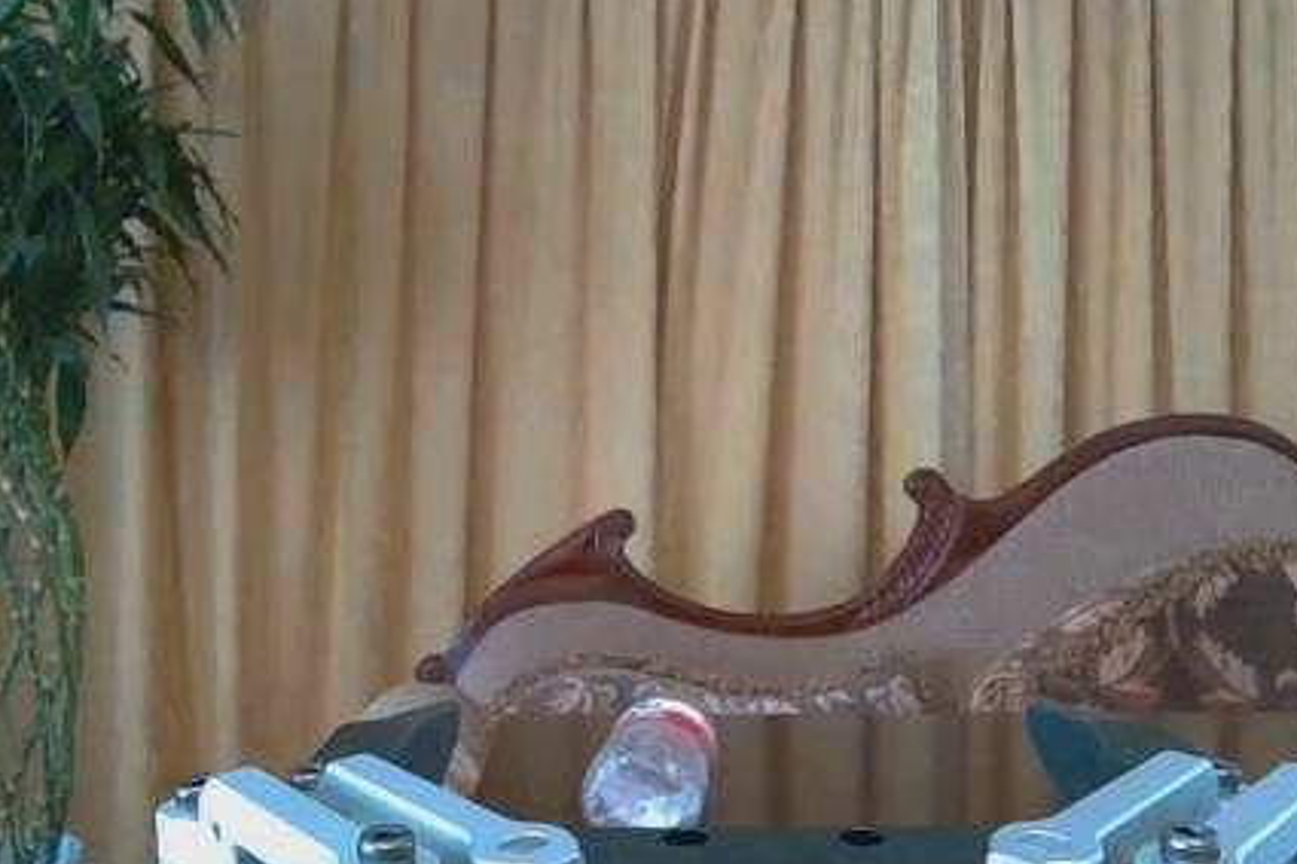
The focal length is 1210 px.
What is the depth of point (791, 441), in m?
2.705
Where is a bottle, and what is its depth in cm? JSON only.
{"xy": [651, 773], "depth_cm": 64.3}
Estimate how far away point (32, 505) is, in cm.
193.3
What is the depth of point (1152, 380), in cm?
278.5
